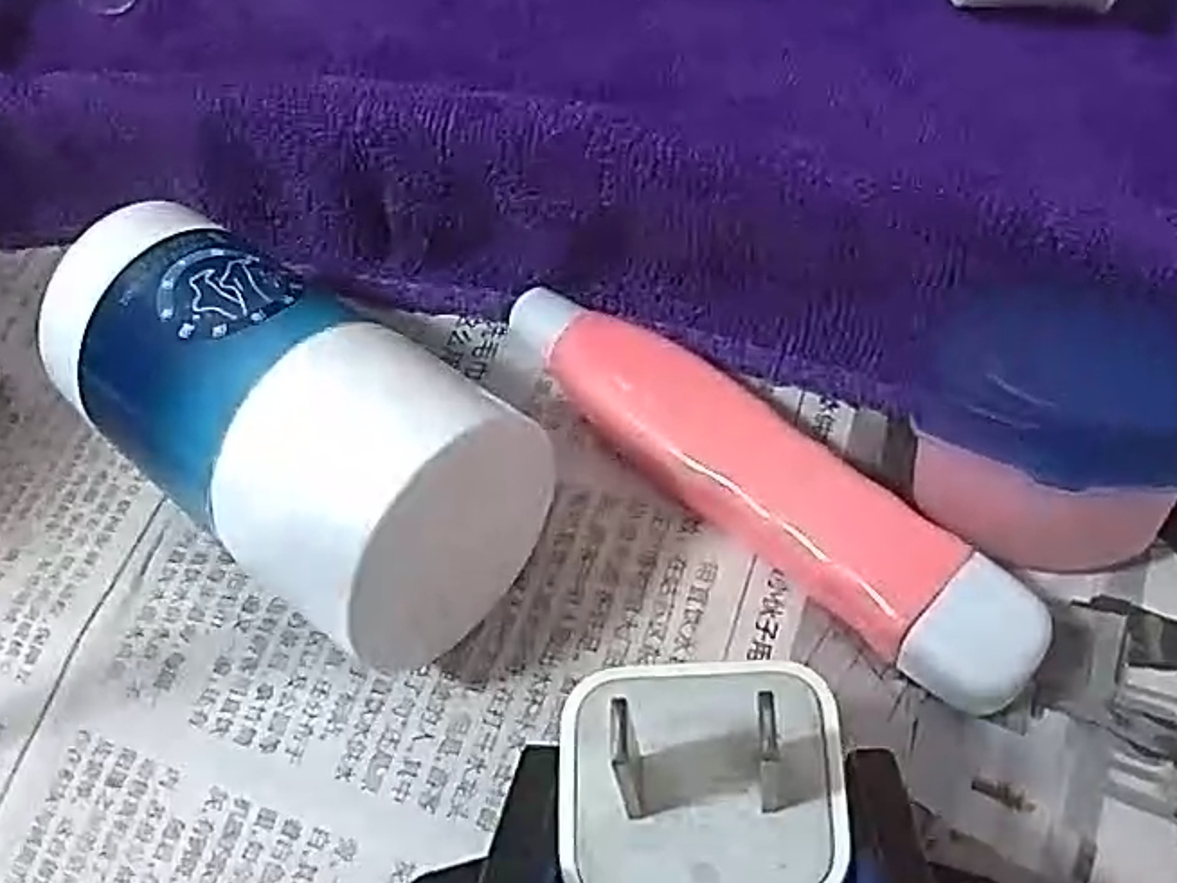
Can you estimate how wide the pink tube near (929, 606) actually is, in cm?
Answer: 1.6 centimetres.
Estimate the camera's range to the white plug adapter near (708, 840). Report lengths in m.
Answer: 0.099 metres.
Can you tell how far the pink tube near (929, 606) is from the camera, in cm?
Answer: 12.8 centimetres.
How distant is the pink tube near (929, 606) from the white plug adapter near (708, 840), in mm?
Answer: 44 millimetres.
